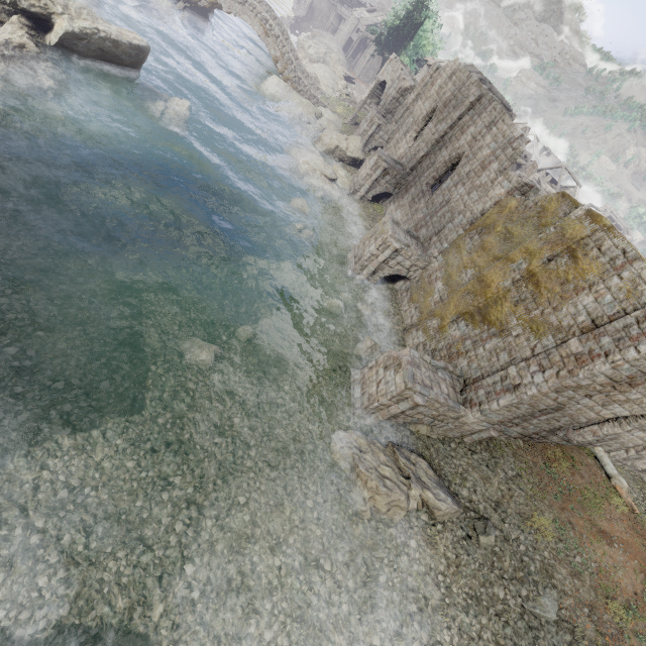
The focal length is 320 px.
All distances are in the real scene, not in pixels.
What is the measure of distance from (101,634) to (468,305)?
15773mm

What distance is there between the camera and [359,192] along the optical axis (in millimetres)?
25766

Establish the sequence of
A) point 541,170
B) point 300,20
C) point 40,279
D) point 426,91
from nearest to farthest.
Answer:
point 40,279
point 426,91
point 541,170
point 300,20

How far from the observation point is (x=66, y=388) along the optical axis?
29.3 feet

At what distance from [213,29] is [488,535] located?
4505 cm

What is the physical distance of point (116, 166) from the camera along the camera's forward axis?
50.8 feet

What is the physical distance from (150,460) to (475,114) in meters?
25.7

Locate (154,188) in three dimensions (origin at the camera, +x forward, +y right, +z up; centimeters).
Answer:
(1617, -841, 675)

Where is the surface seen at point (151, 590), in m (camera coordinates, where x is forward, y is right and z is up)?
(7.44, -3.94, -6.17)

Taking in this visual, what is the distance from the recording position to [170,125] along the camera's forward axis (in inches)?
758

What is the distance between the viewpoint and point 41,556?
685 centimetres

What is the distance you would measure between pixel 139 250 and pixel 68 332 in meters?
4.88

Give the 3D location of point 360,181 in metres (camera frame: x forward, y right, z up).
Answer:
(25.27, 2.96, 11.09)

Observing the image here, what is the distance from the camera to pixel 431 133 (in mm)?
23797

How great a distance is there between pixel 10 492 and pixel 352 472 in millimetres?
9169

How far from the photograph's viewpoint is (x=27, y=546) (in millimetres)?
6824

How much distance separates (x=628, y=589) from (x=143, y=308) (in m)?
20.5

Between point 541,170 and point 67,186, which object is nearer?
point 67,186

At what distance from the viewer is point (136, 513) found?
814cm

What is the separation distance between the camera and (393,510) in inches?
434

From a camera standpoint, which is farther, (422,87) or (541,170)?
(541,170)

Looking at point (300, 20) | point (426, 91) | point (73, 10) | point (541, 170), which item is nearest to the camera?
point (73, 10)

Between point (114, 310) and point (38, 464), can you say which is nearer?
point (38, 464)
